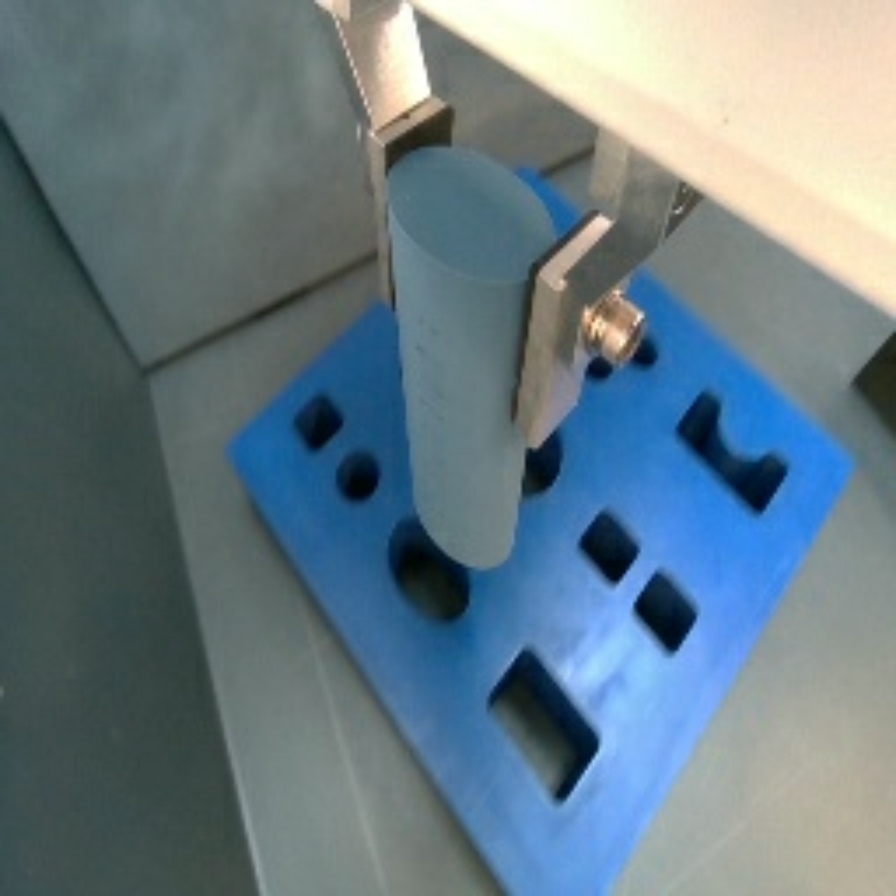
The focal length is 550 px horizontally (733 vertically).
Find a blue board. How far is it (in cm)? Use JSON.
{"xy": [687, 495], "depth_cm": 26.8}
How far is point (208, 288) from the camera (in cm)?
35.9
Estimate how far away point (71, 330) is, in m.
0.30
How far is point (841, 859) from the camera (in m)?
0.25
